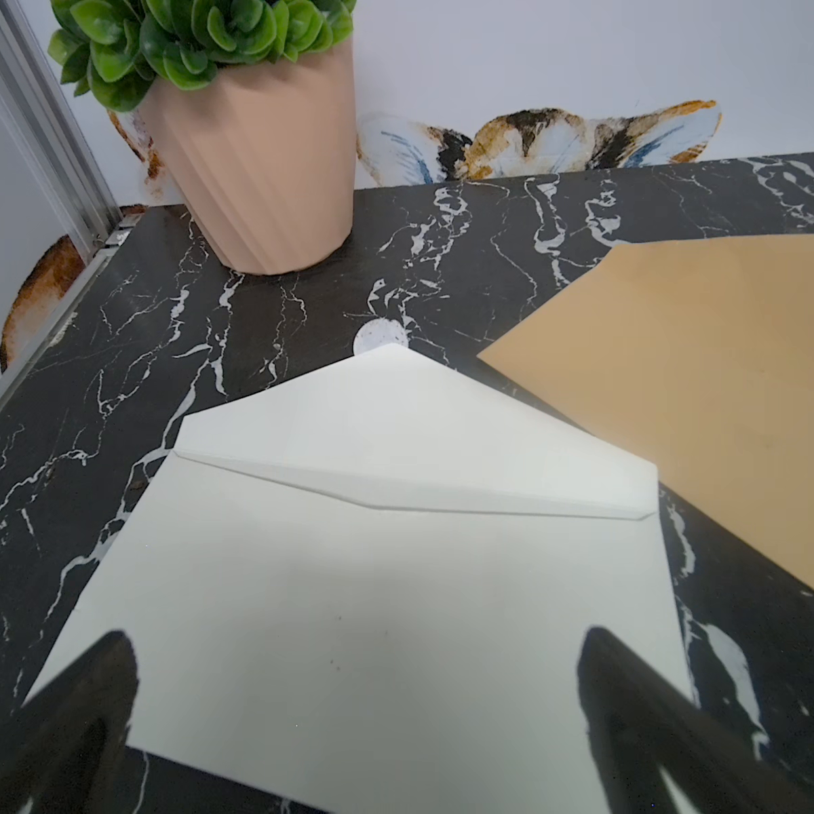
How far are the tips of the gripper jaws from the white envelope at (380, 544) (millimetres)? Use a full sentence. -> The distance from the fingertips to the white envelope at (380, 544) is 88 millimetres.
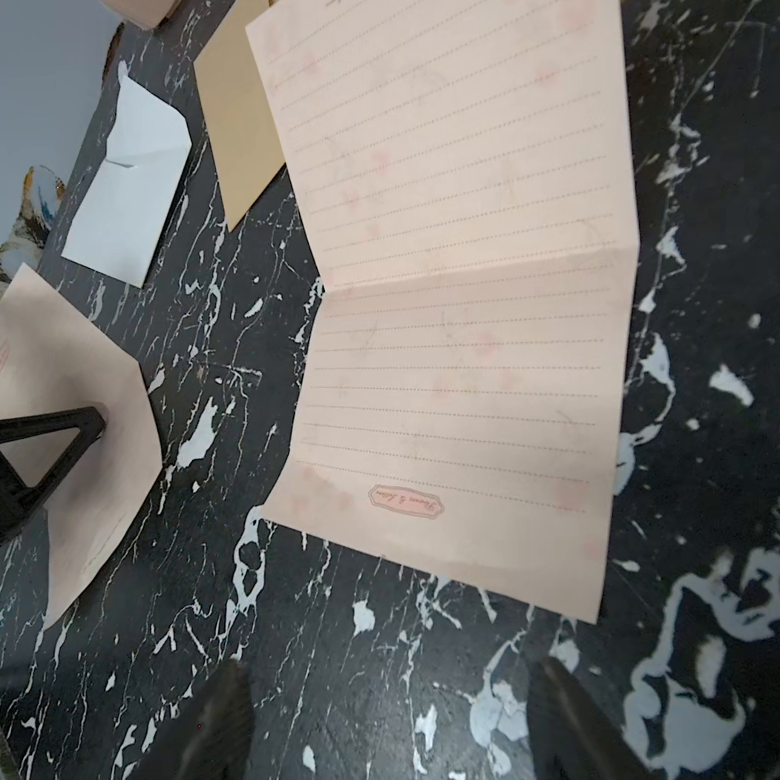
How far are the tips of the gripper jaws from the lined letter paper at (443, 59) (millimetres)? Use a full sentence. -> The distance from the fingertips to the lined letter paper at (443, 59) is 169 millimetres.
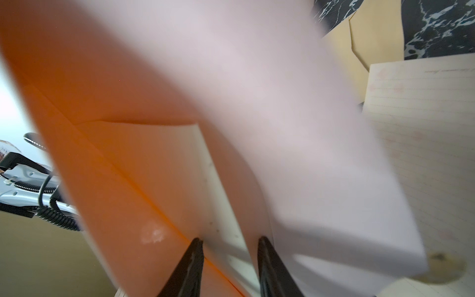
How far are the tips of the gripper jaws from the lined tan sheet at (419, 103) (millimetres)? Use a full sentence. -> The distance from the fingertips to the lined tan sheet at (419, 103) is 199 millimetres.
